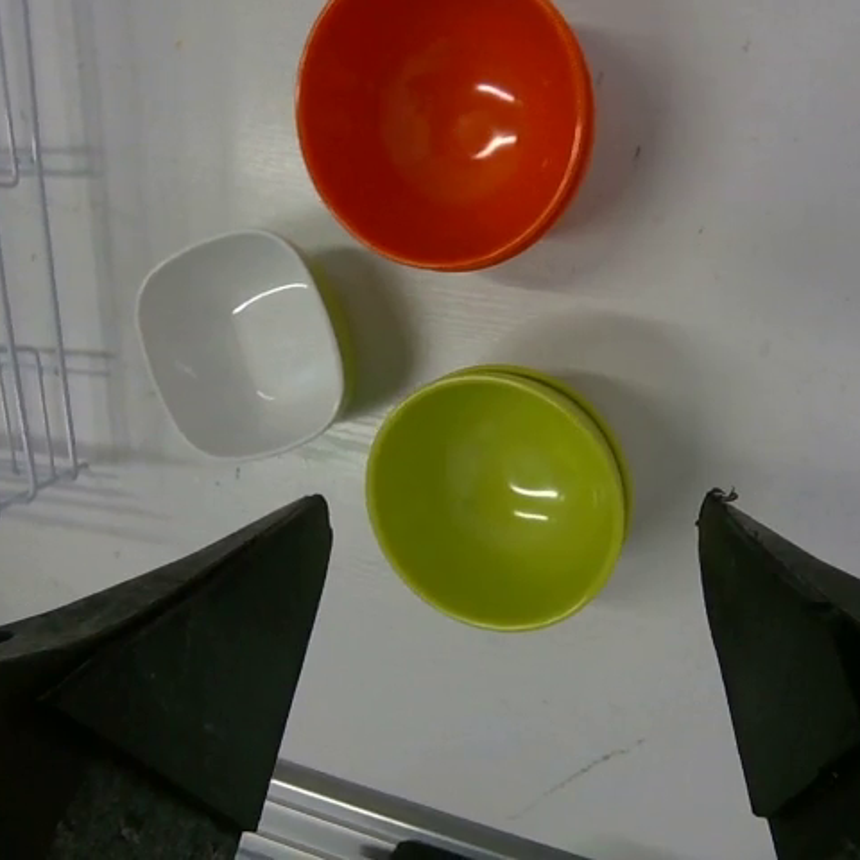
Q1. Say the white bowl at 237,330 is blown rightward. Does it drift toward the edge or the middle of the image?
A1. the middle

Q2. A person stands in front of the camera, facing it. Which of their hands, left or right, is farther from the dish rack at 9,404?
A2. left

